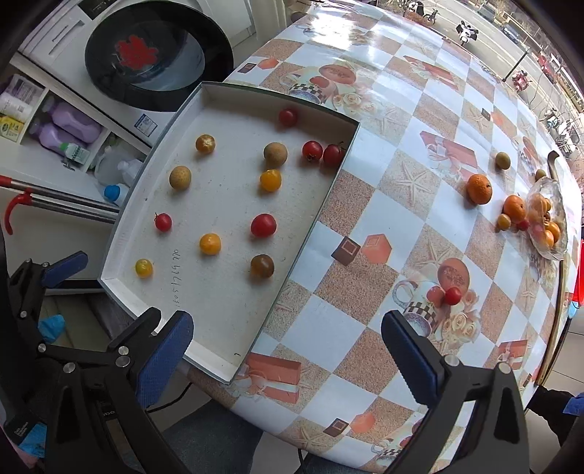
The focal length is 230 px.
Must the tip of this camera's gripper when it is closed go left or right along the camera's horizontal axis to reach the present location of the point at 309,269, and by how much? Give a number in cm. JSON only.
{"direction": "right", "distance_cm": 2.2}

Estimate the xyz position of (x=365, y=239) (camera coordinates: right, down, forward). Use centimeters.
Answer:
(8.0, -1.0, 21.7)

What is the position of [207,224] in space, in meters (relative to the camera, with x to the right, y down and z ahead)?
(-0.085, -0.026, 0.229)

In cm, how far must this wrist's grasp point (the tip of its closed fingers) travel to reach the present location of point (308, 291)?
9.3

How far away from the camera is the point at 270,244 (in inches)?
8.72

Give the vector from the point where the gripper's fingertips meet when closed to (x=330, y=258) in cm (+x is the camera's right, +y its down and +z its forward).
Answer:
(4.3, -2.7, 9.1)

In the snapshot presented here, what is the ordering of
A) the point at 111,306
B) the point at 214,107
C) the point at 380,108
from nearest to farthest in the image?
1. the point at 380,108
2. the point at 214,107
3. the point at 111,306

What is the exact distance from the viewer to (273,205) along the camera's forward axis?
8.84 inches

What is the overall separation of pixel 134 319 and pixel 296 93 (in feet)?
1.09

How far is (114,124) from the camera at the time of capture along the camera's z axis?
0.58 m

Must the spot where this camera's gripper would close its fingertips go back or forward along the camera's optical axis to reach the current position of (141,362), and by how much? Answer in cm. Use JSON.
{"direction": "back", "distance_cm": 6.6}

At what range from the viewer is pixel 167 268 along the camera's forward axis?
9.04 inches

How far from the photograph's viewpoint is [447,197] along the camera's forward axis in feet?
0.68

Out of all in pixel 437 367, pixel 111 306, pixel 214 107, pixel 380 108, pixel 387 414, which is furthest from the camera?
pixel 111 306

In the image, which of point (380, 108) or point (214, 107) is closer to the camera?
point (380, 108)

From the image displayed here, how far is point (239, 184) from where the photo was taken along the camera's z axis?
230mm

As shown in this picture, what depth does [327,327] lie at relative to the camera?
8.44 inches

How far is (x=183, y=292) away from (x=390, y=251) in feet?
0.74

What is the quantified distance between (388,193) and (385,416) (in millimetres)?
262

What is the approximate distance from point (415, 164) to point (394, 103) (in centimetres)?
9.4

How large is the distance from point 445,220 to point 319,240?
15.0 cm

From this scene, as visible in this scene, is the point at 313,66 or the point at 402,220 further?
the point at 313,66

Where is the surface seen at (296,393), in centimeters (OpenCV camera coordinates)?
(1.1, 15.8, 20.9)

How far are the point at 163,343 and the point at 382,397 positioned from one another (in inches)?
9.47

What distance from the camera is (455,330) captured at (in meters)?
0.19

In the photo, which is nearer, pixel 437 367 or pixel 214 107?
pixel 437 367

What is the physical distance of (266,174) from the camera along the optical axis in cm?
21.0
